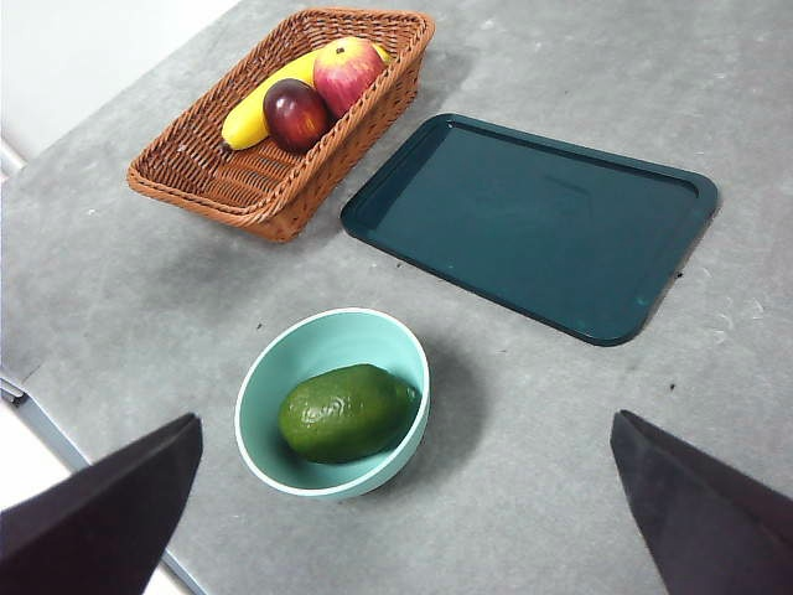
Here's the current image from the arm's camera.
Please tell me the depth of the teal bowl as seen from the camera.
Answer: 37.6 centimetres.
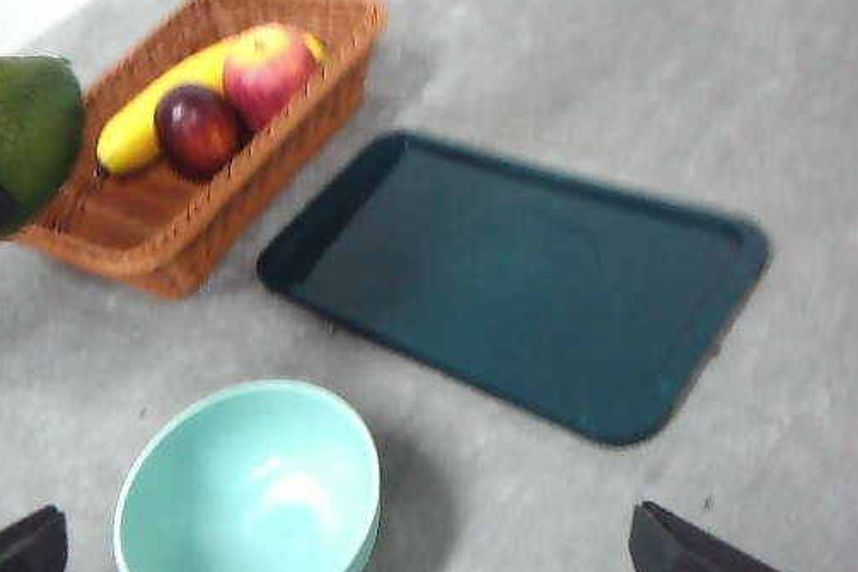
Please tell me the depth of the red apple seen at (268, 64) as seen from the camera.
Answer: 51.9 centimetres.
